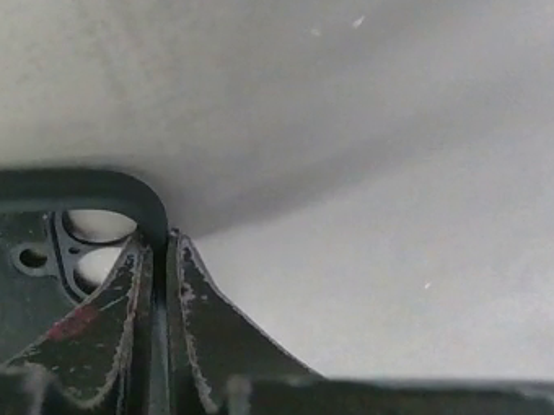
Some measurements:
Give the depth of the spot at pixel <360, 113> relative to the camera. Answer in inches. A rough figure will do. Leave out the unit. 6
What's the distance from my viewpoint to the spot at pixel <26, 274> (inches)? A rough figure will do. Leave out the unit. 6
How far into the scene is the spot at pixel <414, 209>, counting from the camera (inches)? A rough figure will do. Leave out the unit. 6
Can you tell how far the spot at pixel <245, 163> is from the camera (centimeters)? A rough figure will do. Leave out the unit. 14
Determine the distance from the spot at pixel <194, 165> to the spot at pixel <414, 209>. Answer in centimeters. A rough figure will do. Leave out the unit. 6
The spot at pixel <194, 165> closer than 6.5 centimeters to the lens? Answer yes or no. No.
